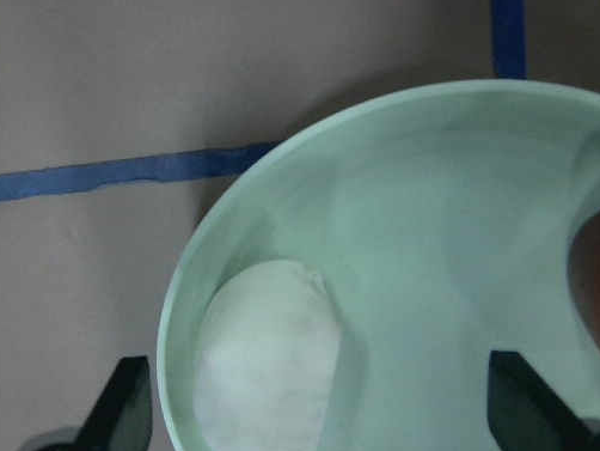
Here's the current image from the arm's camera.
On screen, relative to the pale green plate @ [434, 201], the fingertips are lower.
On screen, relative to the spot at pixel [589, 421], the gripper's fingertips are higher.
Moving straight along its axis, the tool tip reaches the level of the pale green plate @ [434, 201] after 28 millimeters.
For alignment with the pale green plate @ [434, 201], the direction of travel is right.
